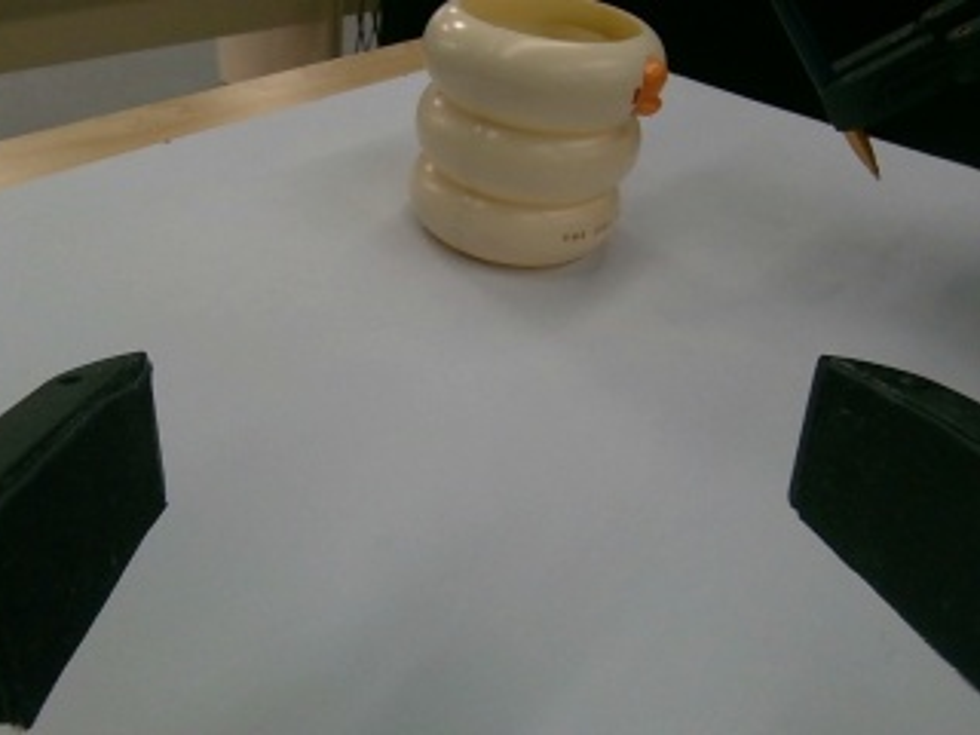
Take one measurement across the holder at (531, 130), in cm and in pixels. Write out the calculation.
Actual span ≈ 9.4 cm
Opposite edges: (416, 128), (637, 138)
Apparent span = sqrt((637 - 416)^2 + (138 - 128)^2) = 221 px
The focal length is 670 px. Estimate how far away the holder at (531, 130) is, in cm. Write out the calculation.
Distance = focal length * actual span / apparent span = 670 * 9.4 / 221 = 28.5 cm
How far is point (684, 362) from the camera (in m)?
0.271
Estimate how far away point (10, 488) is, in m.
0.064
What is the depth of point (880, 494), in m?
0.082
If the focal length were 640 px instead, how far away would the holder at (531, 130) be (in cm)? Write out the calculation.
Distance = focal length * actual span / apparent span = 640 * 9.4 / 221 = 27.2 cm
